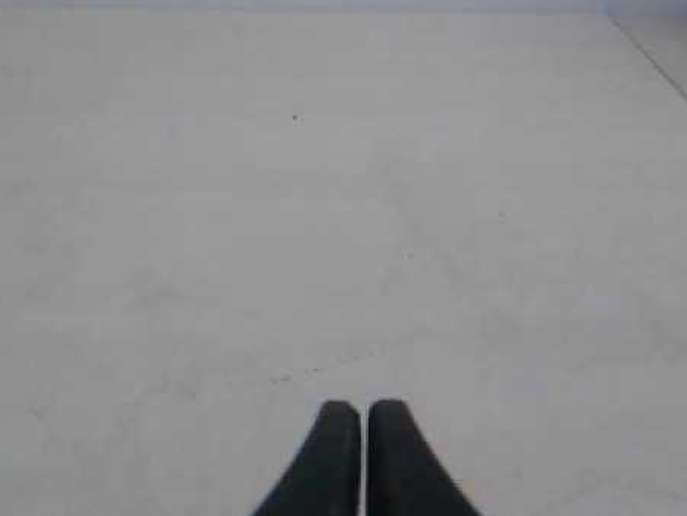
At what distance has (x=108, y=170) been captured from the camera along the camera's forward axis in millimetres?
438

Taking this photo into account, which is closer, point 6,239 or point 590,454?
point 590,454

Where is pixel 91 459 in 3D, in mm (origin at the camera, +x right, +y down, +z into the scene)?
(-96, 77, 293)

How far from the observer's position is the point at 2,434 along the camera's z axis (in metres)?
0.299

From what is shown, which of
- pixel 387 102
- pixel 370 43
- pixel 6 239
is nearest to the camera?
pixel 6 239

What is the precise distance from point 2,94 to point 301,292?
0.265 m

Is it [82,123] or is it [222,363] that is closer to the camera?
[222,363]

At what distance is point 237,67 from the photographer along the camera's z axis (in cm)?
54.8

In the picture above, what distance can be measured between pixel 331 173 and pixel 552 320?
0.532ft

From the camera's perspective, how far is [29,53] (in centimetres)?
54.2

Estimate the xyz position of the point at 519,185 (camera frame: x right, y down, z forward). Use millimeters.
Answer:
(108, -44, 453)

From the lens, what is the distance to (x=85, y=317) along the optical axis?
34.9 centimetres

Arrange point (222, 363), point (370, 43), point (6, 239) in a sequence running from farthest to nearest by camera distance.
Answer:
point (370, 43), point (6, 239), point (222, 363)

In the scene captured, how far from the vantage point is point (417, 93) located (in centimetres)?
53.7

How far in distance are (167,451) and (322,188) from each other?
0.626 ft

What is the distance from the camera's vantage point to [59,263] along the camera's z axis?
1.234 ft

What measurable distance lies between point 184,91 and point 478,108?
0.204 m

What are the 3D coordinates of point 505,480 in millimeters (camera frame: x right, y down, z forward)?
(64, 88, 294)

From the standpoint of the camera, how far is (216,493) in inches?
11.16

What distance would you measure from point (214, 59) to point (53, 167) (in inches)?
6.58

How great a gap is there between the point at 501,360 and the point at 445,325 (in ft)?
0.105

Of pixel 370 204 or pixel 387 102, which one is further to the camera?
pixel 387 102

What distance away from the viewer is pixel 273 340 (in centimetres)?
34.4
